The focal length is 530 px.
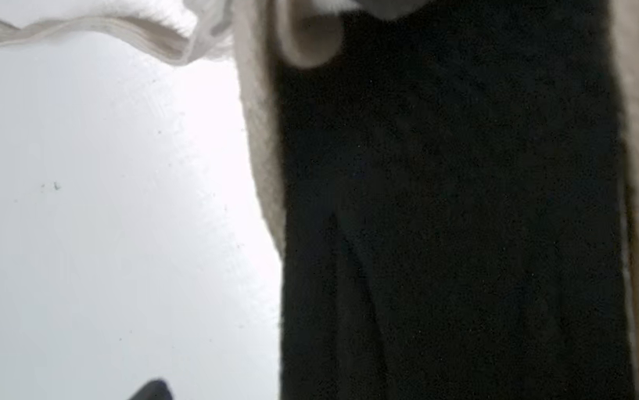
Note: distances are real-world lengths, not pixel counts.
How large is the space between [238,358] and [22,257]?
0.305 feet

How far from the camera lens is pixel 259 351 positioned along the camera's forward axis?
0.689 feet

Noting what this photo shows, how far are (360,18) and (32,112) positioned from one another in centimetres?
16.2

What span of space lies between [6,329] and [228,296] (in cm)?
9.8

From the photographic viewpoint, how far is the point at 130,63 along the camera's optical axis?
0.189 m

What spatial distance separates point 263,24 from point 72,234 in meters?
0.159

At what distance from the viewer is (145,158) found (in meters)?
0.199

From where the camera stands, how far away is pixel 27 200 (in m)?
0.217

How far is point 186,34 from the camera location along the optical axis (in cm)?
18.1

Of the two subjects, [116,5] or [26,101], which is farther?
[26,101]

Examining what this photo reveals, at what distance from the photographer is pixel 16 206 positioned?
8.64 inches

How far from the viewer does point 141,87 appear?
0.191m

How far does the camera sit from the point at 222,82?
0.599 ft

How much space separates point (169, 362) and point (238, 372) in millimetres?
28

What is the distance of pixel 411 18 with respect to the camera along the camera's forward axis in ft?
0.274

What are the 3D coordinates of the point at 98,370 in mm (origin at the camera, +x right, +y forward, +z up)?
(-85, 232, -60)

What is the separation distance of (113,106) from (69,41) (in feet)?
0.085

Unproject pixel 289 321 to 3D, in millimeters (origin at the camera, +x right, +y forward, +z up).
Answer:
(-4, 93, -18)

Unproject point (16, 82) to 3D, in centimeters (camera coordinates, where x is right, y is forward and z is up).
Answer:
(-11.0, 20.3, 4.2)
